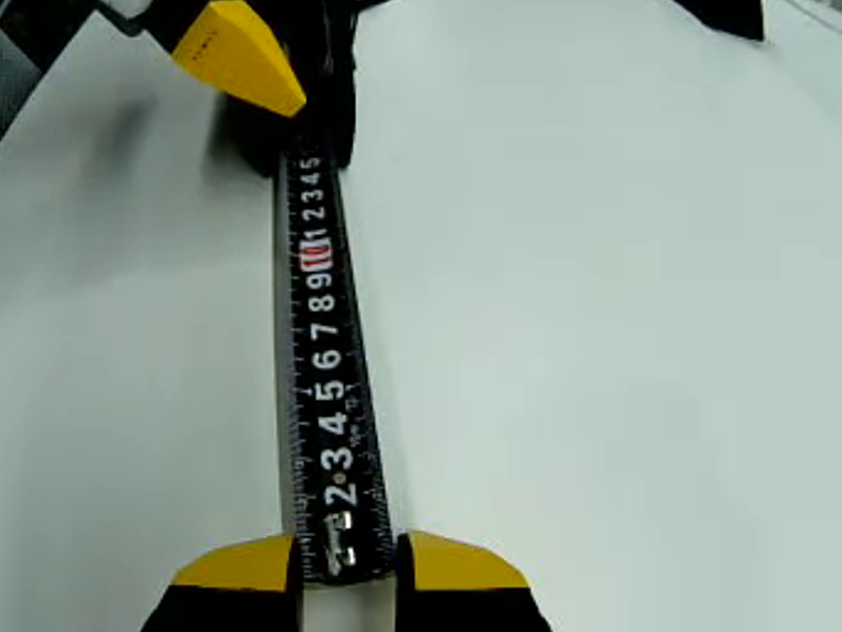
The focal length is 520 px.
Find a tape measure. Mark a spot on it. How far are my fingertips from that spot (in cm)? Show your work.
Where the fingertips would meet: pixel (367, 516), depth ≈ 12.5 cm
Tape measure: pixel (341, 532), depth ≈ 11.1 cm
Ahead = object depth - fingertip depth = 11.1 - 12.5 = -1.4 cm
Right of the fingertips ≈ -0.6 cm
Down from the fingertips ≈ -0.3 cm
Distance = √(ahead² + right² + down²) = √((-1.4)² + (-0.6)² + (-0.3)²) = 1.6 cm
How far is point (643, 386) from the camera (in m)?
0.154
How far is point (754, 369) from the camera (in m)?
0.153
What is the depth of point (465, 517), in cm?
13.3
